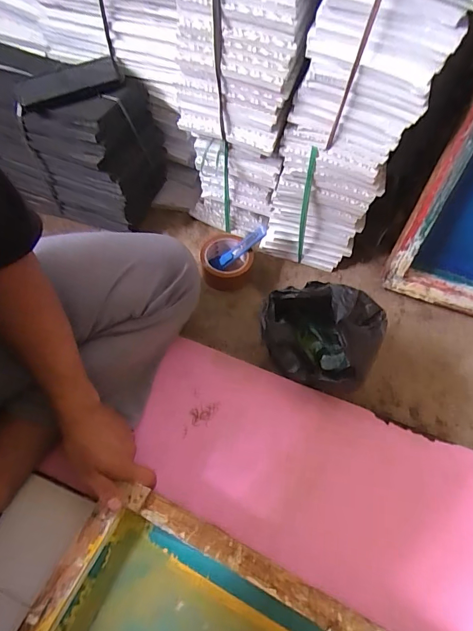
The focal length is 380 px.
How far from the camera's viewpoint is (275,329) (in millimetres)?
570

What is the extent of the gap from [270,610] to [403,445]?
11.57 inches

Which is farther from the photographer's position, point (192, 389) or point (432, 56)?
point (192, 389)

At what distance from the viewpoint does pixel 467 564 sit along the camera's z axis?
1.682 feet

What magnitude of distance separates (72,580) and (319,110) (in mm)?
675

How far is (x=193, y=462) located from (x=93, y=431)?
6.21 inches

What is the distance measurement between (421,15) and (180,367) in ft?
1.758

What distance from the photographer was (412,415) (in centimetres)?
62.3

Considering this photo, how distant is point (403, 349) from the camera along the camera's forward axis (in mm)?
680

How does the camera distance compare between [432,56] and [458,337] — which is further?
[458,337]

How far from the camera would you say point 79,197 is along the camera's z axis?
0.710 meters

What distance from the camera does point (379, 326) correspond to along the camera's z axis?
0.542 meters

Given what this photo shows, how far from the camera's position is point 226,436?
0.587m

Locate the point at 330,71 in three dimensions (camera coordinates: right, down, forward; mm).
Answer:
(115, -297, 468)

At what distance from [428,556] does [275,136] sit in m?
0.633

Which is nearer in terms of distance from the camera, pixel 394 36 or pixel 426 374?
pixel 394 36

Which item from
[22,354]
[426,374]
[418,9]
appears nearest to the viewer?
[418,9]

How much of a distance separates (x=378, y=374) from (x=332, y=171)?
0.344 m

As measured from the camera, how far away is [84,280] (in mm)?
516

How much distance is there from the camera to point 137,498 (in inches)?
19.47

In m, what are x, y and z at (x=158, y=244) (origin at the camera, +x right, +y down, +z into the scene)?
(-0.115, -0.104, 0.569)

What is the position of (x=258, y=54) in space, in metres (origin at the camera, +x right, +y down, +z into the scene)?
(0.027, -0.324, 0.480)

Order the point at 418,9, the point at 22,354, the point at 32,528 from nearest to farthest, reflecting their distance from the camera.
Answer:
the point at 418,9 < the point at 22,354 < the point at 32,528
